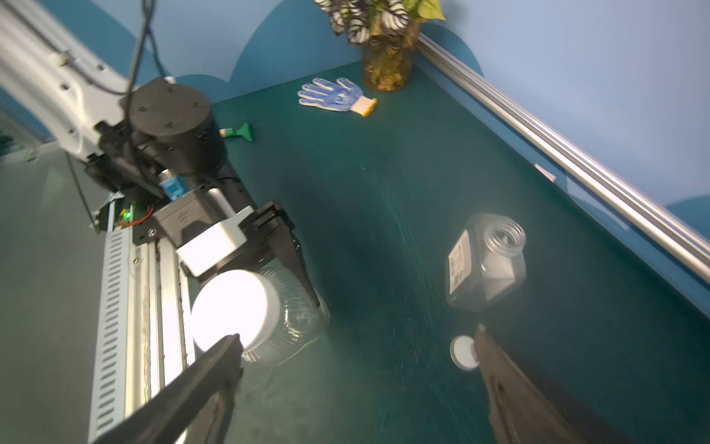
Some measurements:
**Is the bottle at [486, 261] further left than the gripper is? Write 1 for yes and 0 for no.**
0

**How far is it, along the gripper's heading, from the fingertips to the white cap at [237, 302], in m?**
0.035 m or so.

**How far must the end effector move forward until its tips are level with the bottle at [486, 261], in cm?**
Around 17.3 cm to go.

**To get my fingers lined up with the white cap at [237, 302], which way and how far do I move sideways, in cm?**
Estimate: 6.8 cm to the left.

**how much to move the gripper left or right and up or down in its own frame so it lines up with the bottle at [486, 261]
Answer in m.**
It's 0.146 m to the right and 0.094 m down.

